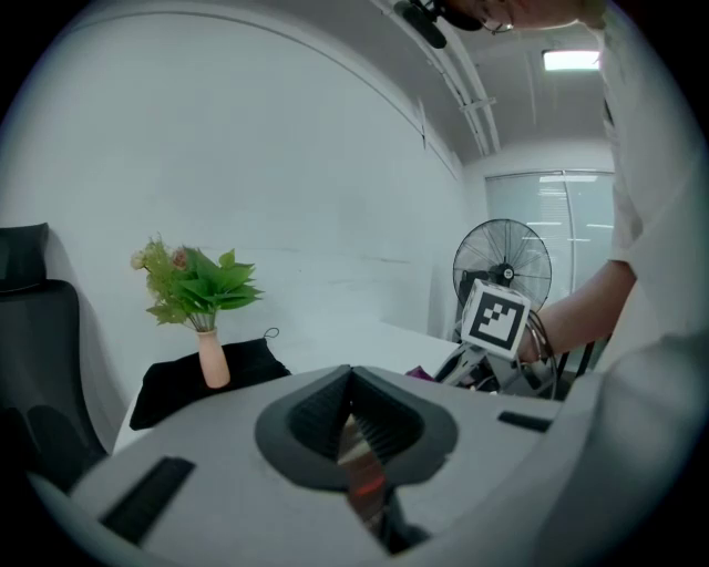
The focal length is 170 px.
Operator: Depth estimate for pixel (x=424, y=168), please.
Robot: Looks like 108.0 centimeters.
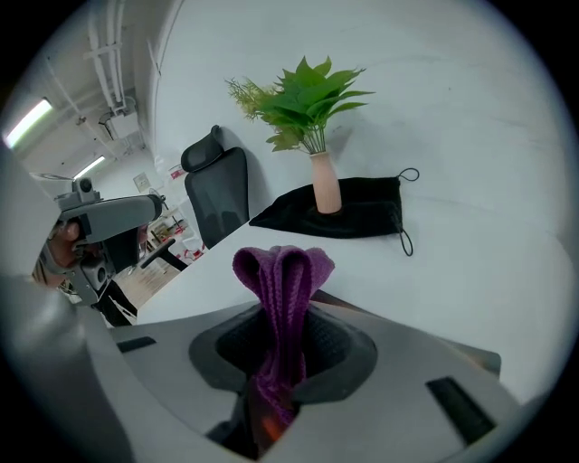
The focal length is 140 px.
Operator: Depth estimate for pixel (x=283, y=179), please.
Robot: Looks like 51.0 centimeters.
